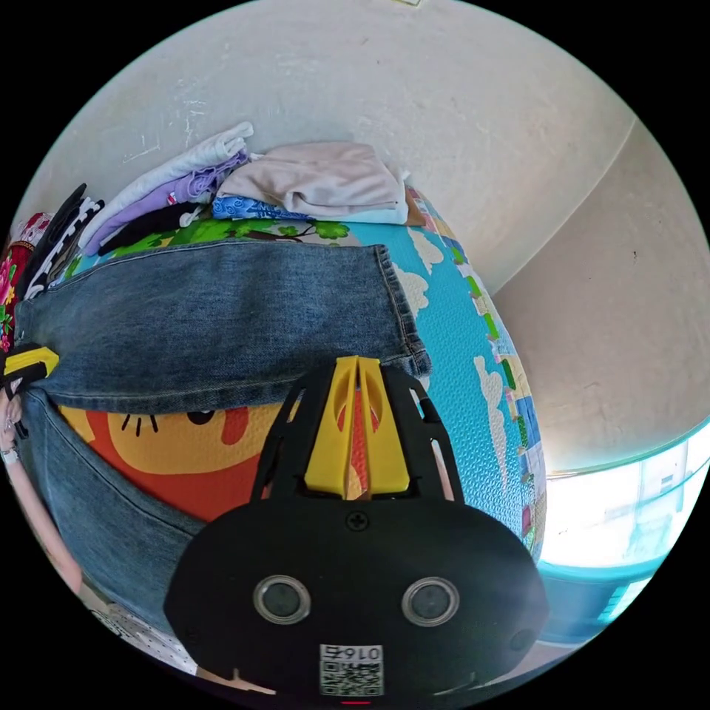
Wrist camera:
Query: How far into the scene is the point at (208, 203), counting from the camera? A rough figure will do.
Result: 11 inches
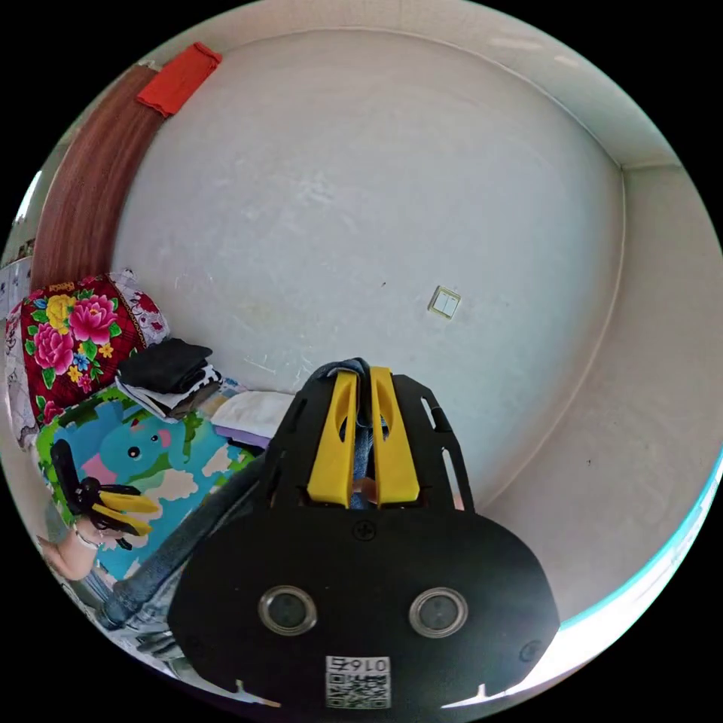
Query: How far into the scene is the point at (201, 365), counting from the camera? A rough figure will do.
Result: 30 inches
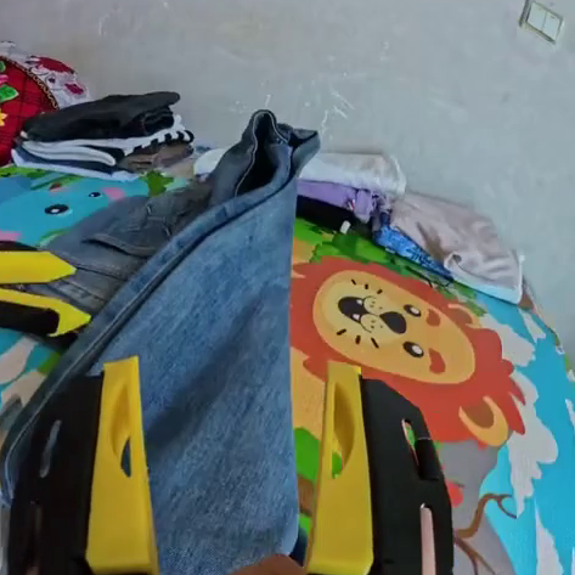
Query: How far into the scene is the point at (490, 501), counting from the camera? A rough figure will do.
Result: 11 inches
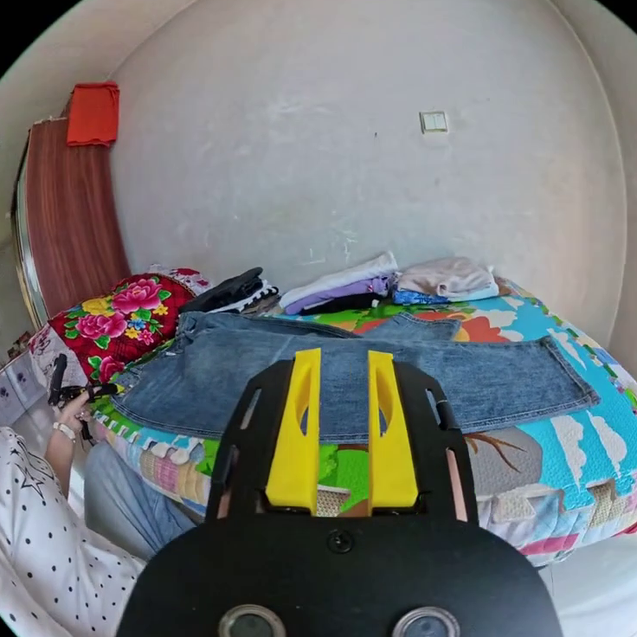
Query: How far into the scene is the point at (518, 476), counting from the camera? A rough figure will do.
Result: 7 inches
